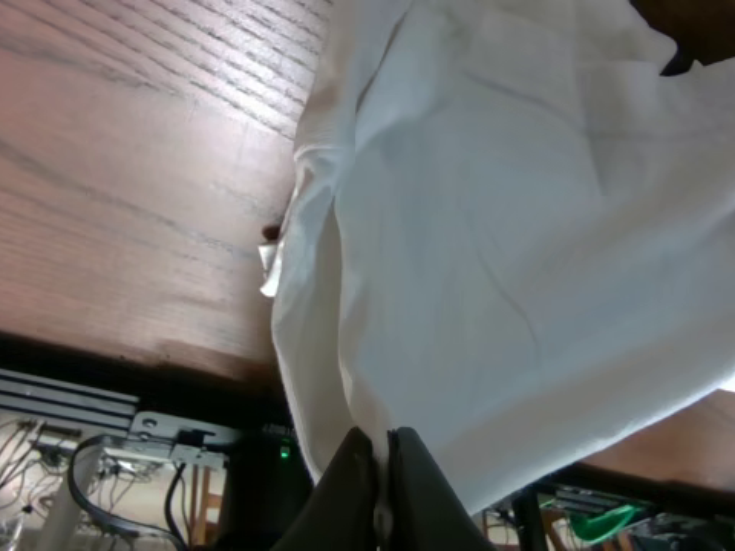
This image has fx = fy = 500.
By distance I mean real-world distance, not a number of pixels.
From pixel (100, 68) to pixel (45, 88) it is 0.025 m.
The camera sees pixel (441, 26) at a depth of 0.177 m.
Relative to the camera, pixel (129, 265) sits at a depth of 0.260 m.
